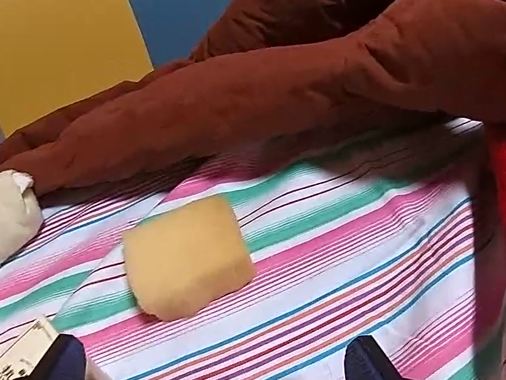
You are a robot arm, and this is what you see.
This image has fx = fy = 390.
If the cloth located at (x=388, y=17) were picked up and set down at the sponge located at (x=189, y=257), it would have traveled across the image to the left.
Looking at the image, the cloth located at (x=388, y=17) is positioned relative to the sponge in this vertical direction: up.
